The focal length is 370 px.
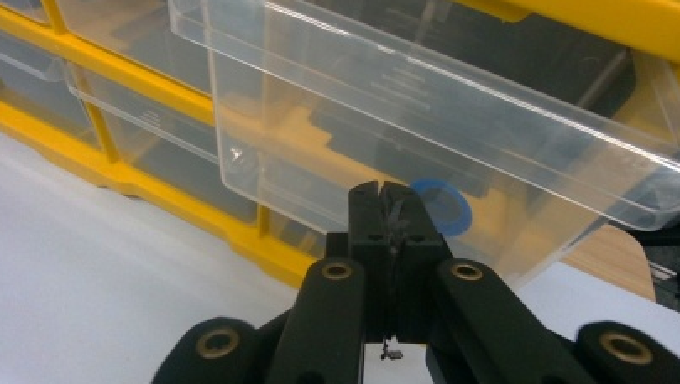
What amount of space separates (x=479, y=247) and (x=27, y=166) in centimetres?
32.1

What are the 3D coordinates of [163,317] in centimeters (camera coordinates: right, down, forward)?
(-10.9, 7.8, 22.6)

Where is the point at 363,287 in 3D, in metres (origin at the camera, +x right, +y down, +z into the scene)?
(0.004, 0.018, 0.068)

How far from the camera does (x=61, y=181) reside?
0.27 m

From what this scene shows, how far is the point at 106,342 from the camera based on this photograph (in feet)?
0.69

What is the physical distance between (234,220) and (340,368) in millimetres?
210

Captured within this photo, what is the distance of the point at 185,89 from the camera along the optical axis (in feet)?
0.59

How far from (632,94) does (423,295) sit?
0.09 metres

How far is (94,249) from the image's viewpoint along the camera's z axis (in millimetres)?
245

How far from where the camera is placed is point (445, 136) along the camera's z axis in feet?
0.35

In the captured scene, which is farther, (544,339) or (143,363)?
(143,363)

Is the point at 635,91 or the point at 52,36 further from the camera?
the point at 52,36

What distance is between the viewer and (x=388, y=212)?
99 mm

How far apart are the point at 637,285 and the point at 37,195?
50.0cm

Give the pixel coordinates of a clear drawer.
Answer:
[324,136]

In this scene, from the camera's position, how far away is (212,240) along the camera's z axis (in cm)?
26.5

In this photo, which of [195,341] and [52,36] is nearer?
[195,341]

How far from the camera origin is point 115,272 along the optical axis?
0.24 meters
